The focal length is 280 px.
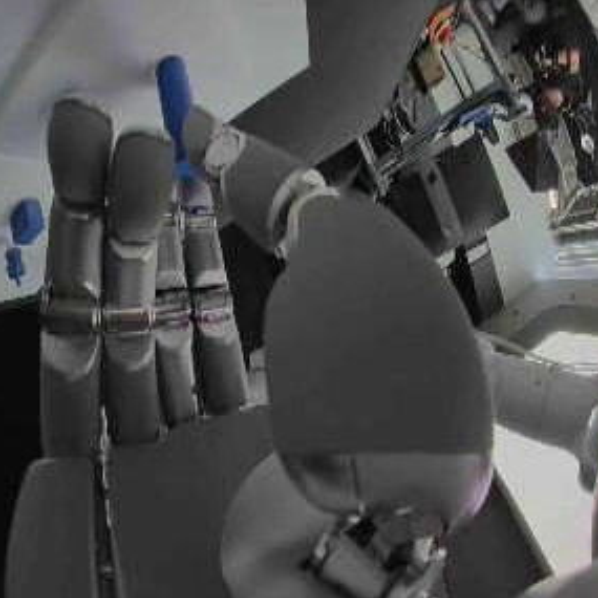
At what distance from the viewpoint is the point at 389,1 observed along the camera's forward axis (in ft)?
0.550

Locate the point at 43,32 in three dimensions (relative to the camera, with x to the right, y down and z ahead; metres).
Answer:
(-0.087, -0.073, 0.052)

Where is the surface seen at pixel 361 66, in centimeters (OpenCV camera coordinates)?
(7.3, -19.2, 25.5)

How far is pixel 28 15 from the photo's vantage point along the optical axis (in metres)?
0.044

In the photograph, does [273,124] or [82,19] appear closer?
[82,19]

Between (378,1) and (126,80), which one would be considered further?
(378,1)

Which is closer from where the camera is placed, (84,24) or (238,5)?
(84,24)

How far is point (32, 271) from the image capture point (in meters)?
0.207

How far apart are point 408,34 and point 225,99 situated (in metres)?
0.211

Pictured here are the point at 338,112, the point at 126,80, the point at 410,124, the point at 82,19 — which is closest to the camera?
the point at 82,19

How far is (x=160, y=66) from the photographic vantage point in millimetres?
101

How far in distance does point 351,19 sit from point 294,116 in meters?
0.127

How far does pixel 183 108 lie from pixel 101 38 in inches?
1.69

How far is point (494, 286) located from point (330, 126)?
351.3cm

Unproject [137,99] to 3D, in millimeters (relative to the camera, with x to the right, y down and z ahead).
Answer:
(-83, -82, 115)

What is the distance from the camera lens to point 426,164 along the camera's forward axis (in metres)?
1.033

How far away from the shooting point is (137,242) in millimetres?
71

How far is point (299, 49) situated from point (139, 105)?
11.6cm

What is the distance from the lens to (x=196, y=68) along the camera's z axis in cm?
12.4

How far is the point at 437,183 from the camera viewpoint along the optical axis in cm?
102.5

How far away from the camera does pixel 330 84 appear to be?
0.261 m

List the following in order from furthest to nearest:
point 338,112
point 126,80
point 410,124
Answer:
1. point 410,124
2. point 338,112
3. point 126,80
